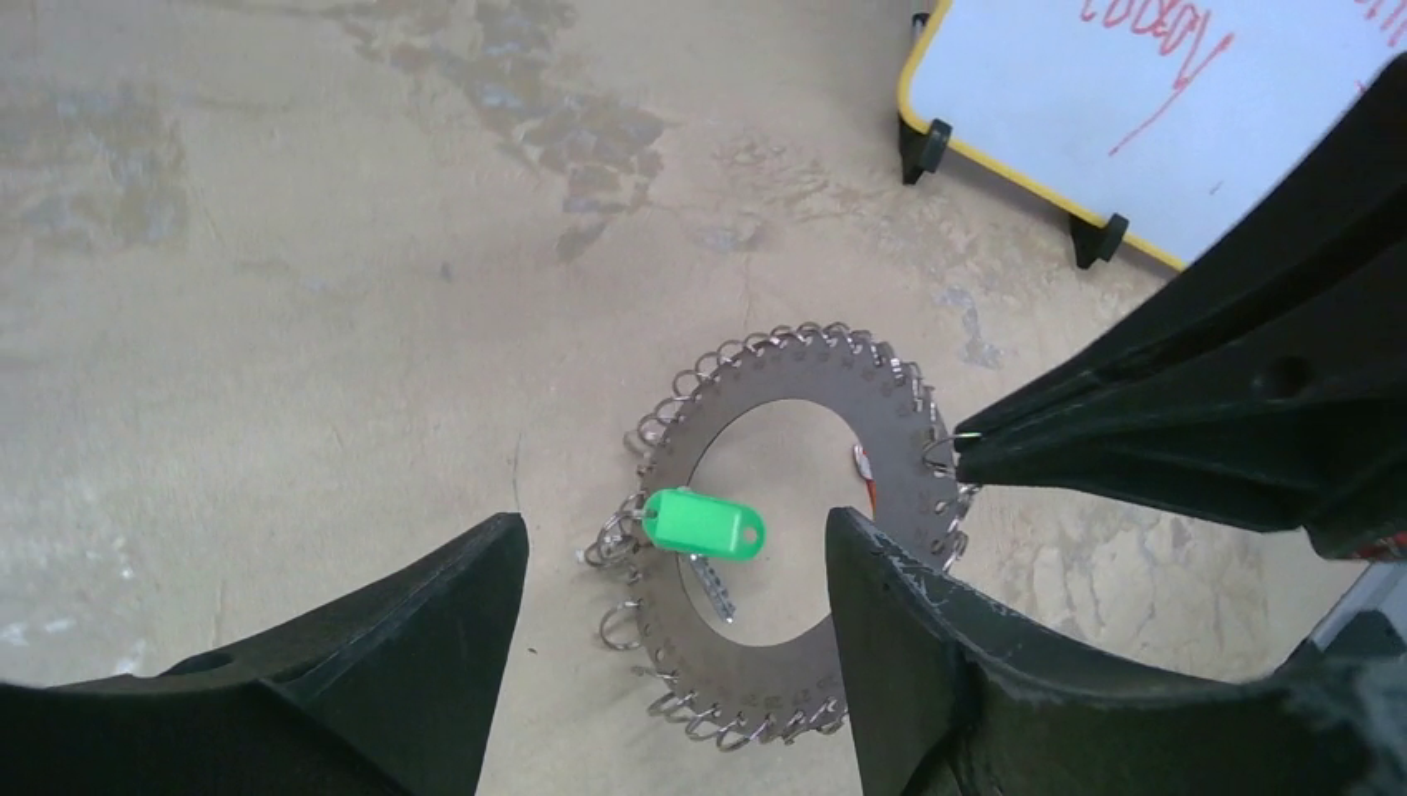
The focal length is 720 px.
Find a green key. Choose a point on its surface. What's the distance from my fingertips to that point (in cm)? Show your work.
Where the fingertips would meet: pixel (676, 525), depth ≈ 14.8 cm
Green key: pixel (696, 523), depth ≈ 26.0 cm
Forward = object depth − fingertip depth = 26.0 − 14.8 = 11.2 cm
Right of the fingertips ≈ 0.1 cm
Down from the fingertips ≈ 1.8 cm
Total distance = √(forward² + right² + down²) = √(11.2² + 0.1² + 1.8²) = 11.3 cm
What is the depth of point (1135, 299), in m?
0.51
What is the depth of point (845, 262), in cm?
41.2
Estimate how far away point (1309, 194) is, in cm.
13.1
